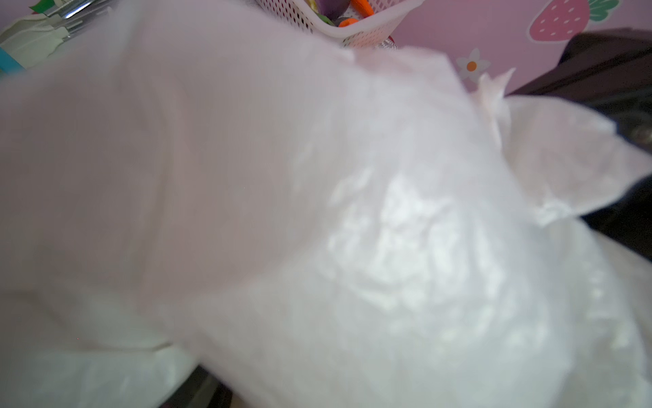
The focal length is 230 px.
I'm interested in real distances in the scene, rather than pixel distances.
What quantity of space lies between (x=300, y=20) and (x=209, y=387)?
1.372 feet

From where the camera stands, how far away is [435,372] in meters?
0.050

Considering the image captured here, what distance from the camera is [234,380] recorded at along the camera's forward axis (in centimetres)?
5.8

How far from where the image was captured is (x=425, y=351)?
5.1 centimetres

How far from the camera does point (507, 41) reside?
0.410 meters

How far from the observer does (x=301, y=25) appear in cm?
34.5

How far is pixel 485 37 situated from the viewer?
42.7cm

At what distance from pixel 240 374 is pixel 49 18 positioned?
1.674ft

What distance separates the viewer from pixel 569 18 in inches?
13.77

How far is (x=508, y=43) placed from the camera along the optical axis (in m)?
0.411

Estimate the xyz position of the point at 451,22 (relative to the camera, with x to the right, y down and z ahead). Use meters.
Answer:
(0.266, -0.351, 0.447)

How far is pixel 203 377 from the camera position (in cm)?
7.0

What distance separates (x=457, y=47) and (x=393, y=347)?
603 millimetres

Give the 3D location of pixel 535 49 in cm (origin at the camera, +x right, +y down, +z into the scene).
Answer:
(37.9, -26.7, 39.4)

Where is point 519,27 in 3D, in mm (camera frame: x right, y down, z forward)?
(349, -298, 391)
